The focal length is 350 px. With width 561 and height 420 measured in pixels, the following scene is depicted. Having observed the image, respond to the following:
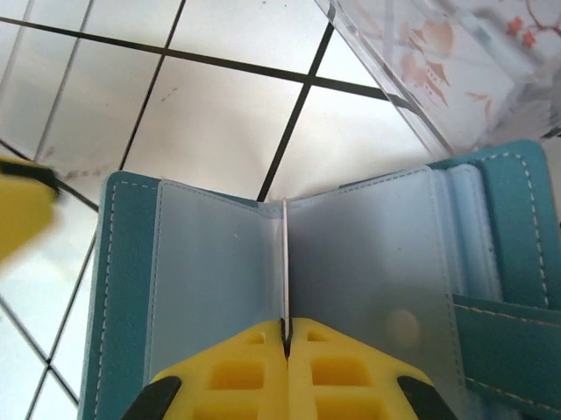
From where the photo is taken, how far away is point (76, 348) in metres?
0.199

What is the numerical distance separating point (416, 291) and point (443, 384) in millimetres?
22

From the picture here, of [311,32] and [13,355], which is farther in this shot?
[13,355]

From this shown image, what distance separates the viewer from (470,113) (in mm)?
95

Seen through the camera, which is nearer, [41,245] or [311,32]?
[311,32]

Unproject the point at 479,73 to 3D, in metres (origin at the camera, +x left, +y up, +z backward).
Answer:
(-0.051, 0.036, -0.087)

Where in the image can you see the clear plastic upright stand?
(412, 79)

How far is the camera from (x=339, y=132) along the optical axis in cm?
13.5

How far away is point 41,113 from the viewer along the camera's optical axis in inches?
10.21

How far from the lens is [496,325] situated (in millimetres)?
77

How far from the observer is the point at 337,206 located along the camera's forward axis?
4.39 inches

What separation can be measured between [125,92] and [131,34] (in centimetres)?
3.9

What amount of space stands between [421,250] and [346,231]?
0.079 feet

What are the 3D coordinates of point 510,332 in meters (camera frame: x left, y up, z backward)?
(-0.050, -0.026, -0.075)

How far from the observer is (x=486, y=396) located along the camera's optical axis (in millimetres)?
77

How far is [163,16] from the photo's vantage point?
201 millimetres

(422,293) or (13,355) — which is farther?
(13,355)

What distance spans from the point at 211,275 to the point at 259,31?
0.119m
